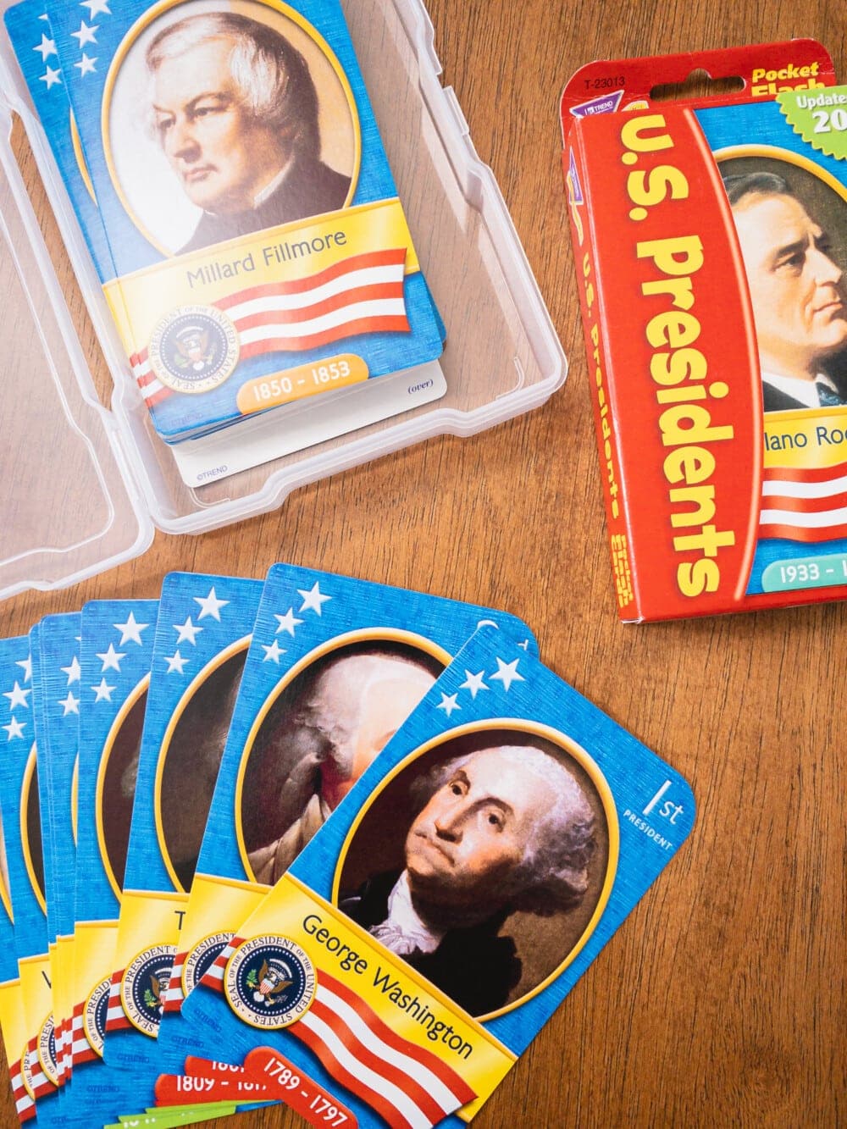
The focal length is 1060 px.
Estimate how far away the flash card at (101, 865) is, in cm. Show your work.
Endpoints: (120, 598), (101, 1128)
Physical size ≈ 14.8 cm
Apparent size = sqrt((120 - 101)^2 + (1128 - 598)^2) = 530 px
Distance from the camera = focal length * physical size / apparent size = 1060 * 14.8 / 530 = 29.6 cm
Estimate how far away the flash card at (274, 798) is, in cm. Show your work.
Endpoints: (527, 625), (159, 1045)
Physical size ≈ 15.0 cm
Apparent size = sqrt((527 - 159)^2 + (1045 - 625)^2) = 558 px
Distance from the camera = focal length * physical size / apparent size = 1060 * 15.0 / 558 = 28.5 cm
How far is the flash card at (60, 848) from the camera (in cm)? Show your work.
Endpoints: (60, 615), (60, 1084)
Physical size ≈ 13.2 cm
Apparent size = 1084 - 615 = 469 px
Distance from the camera = focal length * physical size / apparent size = 1060 * 13.2 / 469 = 29.8 cm
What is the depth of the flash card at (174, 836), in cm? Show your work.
Endpoints: (239, 578), (122, 1112)
Physical size ≈ 14.9 cm
Apparent size = sqrt((239 - 122)^2 + (1112 - 578)^2) = 547 px
Distance from the camera = focal length * physical size / apparent size = 1060 * 14.9 / 547 = 28.9 cm
